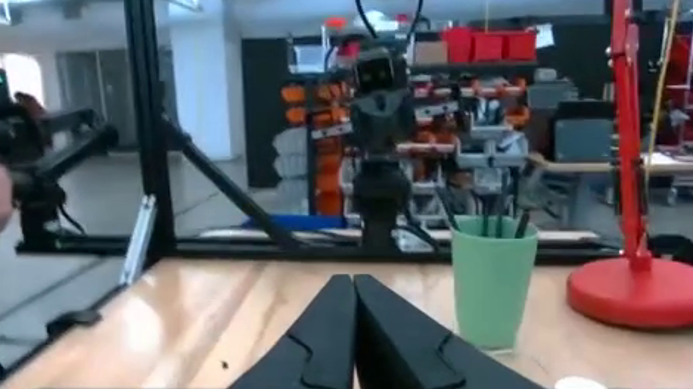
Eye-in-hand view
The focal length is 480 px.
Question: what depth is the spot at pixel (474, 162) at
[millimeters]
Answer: I'd estimate 2248 mm.

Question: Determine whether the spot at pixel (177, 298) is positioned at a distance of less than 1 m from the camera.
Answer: Yep

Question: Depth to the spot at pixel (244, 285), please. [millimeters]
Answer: Around 670 mm.

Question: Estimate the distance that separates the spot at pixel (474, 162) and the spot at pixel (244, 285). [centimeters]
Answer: About 175.5 cm, straight-line.

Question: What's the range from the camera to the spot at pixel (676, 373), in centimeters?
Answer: Somewhere near 46.5 cm.

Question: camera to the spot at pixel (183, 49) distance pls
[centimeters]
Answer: Maybe 477.2 cm.

